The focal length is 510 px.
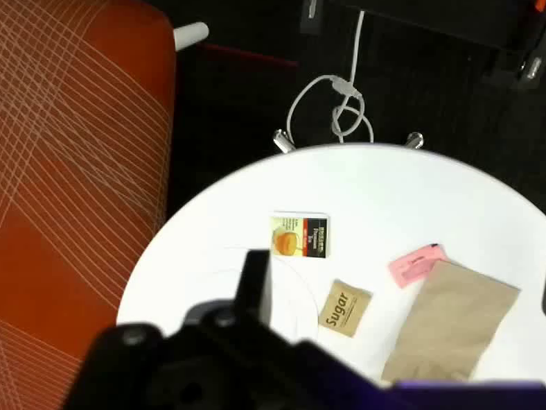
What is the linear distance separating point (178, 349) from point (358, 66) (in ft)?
3.876

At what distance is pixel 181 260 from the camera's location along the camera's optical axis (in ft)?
1.933

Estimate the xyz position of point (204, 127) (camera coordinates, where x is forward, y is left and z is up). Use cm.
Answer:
(132.3, 17.4, 19.9)

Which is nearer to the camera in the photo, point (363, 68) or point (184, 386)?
point (184, 386)

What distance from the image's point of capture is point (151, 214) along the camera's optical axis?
916mm

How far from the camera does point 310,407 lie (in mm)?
82

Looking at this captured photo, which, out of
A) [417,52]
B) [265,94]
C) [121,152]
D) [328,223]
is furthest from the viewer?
[265,94]

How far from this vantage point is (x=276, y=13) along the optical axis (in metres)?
1.211

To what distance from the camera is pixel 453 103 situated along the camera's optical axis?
1210mm

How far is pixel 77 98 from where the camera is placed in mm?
819

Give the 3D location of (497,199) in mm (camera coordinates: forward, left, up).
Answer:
(535, -243, 6)

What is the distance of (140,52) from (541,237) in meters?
0.652

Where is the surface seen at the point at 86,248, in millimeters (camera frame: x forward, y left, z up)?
(900, 319, -74)

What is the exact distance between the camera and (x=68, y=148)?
33.32 inches

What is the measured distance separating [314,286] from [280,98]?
2.542 ft

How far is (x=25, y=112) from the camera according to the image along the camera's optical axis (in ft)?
2.737

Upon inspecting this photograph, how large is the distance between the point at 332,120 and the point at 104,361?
120.2cm

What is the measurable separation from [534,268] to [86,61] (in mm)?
695

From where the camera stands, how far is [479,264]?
0.561 metres

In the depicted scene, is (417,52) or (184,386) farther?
(417,52)

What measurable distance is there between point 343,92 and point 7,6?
0.713m

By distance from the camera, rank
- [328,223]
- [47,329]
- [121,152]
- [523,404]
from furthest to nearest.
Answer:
[47,329]
[121,152]
[328,223]
[523,404]
